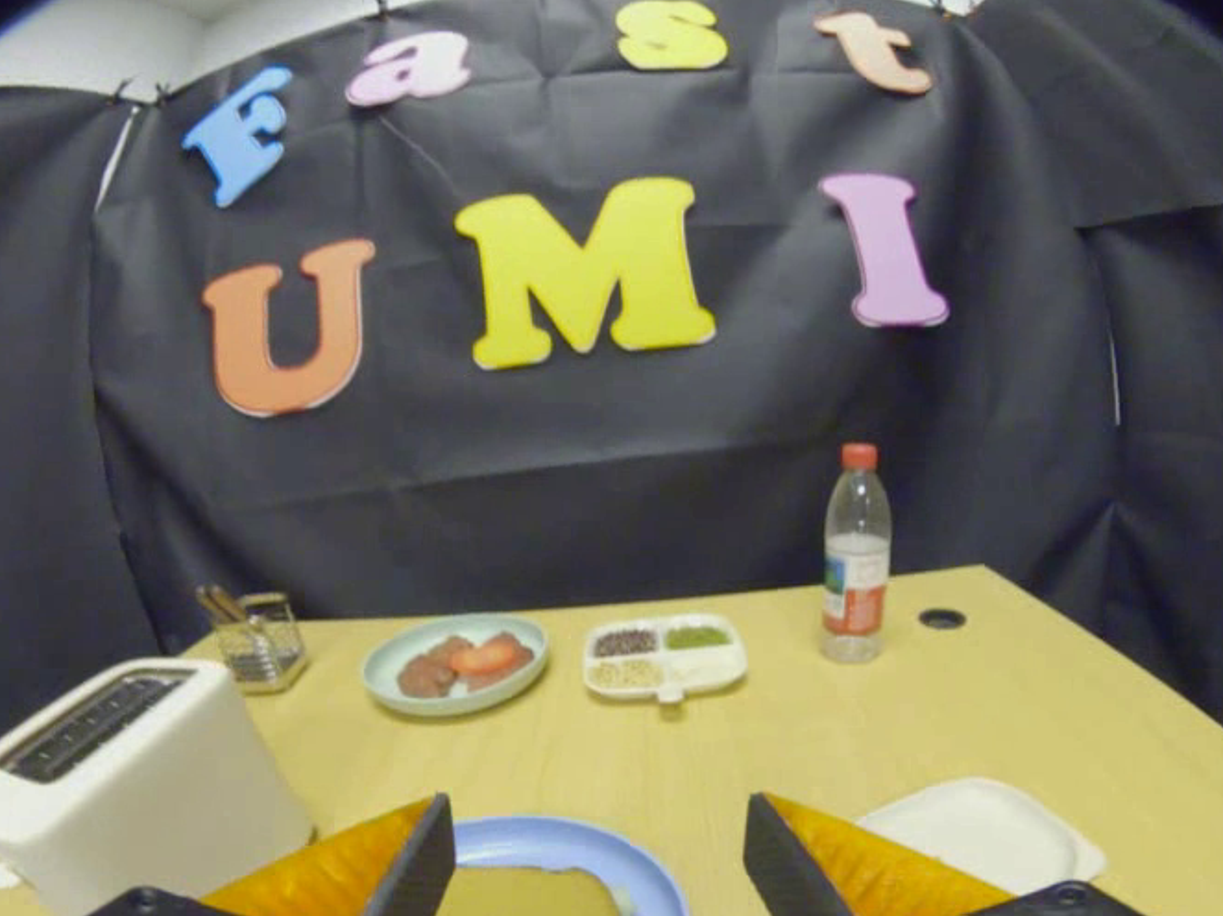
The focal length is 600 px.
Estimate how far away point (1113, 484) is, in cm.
75.4
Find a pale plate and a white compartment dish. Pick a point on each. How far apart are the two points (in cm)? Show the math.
Pale plate: at (455, 663), depth ≈ 60.8 cm
White compartment dish: at (664, 656), depth ≈ 59.5 cm
Gap in the image plane ≈ 22.0 cm
Depth gap = 60.8 − 59.5 = 1.3 cm
Distance = √(gap in the image plane² + depth gap²) = √(22.0² + 1.3²) = 22.0 cm
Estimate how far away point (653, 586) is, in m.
0.906
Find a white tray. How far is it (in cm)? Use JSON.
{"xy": [985, 831], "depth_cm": 28.0}
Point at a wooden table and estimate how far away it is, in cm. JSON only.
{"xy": [823, 739], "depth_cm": 44.4}
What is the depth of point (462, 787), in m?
0.420
